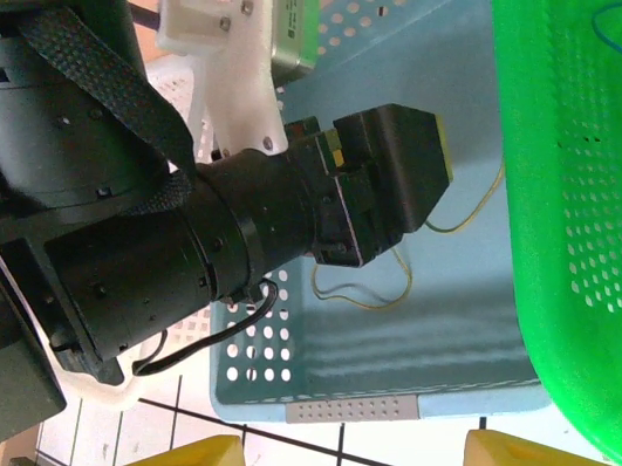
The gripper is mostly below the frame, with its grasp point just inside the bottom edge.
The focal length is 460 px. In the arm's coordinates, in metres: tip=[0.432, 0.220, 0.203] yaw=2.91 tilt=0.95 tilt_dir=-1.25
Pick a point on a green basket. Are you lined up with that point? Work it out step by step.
Green basket: pixel (576, 294)
Spot straight below the gripper: (570, 434)
Gap right in the image ≈ 0.028 m
Gap up in the image ≈ 0.051 m
Image right, in the arm's axes = (cos(yaw), sin(yaw)) = (cos(2.91), sin(2.91)) = (-0.973, 0.230)
Image up, in the arm's axes = (-sin(yaw), cos(yaw)) = (-0.230, -0.973)
Move = gap right · image right + gap up · image up = 0.028 · (-0.973, 0.230) + 0.051 · (-0.230, -0.973) = (-0.039, -0.043) m
New position = tip + move = (0.432, 0.220) + (-0.039, -0.043) = (0.393, 0.177) m
Length of the move = √((-0.039)² + (-0.043)²) = 0.058 m
Lined up (within 0.02 m)? 0.058 ≥ 0.02, so no
